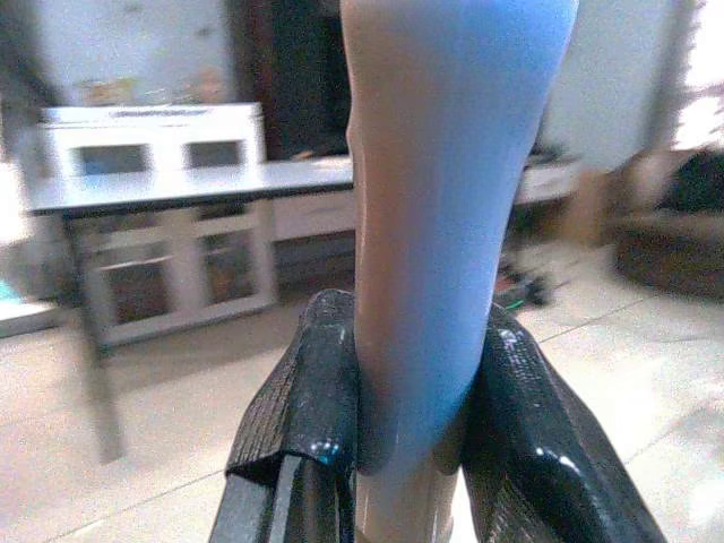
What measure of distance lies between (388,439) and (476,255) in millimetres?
32

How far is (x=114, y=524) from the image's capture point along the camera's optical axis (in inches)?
38.14

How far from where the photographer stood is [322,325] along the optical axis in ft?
0.244

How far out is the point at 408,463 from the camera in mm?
75

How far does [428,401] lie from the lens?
0.217 feet

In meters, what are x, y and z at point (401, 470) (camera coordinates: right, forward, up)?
(0.006, 0.076, -0.032)

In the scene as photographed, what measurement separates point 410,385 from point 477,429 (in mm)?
17

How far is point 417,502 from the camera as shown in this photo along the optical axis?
0.081m

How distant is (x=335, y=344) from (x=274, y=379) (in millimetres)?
14

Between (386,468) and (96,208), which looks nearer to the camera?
(386,468)

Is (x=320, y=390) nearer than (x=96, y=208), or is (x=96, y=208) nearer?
(x=320, y=390)

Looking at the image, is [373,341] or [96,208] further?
[96,208]

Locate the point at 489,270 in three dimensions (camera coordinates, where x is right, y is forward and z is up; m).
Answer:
(0.017, 0.064, 0.000)

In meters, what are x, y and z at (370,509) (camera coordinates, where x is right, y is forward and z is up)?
(0.001, 0.085, -0.044)

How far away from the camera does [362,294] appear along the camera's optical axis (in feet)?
0.218

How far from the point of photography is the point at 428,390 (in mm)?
65

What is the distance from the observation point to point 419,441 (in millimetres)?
71

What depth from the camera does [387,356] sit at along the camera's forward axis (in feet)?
0.209

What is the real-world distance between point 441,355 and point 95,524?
1.197 m

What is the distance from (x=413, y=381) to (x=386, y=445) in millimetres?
14
